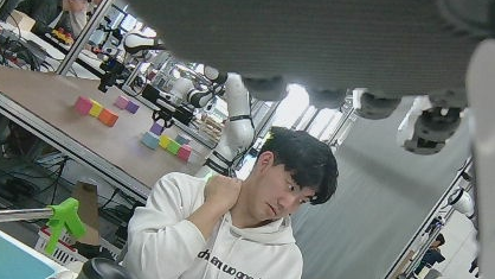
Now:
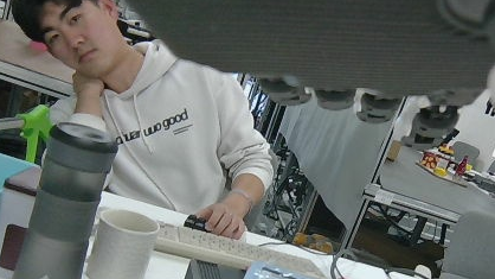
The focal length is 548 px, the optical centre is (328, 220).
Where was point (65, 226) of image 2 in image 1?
out of view
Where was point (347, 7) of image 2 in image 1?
on the gripper
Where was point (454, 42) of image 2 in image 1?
on the gripper
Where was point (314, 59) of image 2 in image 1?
on the gripper
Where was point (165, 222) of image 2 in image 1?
out of view
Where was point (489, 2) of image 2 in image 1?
on the gripper
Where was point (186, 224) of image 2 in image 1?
out of view
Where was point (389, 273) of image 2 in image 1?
out of view
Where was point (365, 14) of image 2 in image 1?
on the gripper
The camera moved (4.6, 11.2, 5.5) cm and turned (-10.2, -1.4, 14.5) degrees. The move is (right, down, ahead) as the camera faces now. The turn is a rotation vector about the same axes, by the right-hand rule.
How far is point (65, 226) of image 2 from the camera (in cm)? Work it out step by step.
Match in image 1: out of view, so can't triangulate
Depth by eye ≈ 64.7 cm
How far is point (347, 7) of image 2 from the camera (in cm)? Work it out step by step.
Match in image 1: it moves with the camera, so can't triangulate
Depth by eye ≈ 8.2 cm
